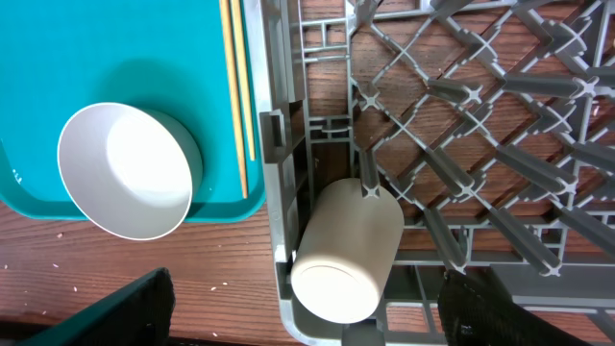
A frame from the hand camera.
Q1. Forward distance along the tool axis, fingertips to the white bowl at 129,155, in centimeters?
A1. 20.4 cm.

Q2. How far do I need to slide sideways to line up with the white bowl at 129,155, in centimeters?
A2. 17.0 cm left.

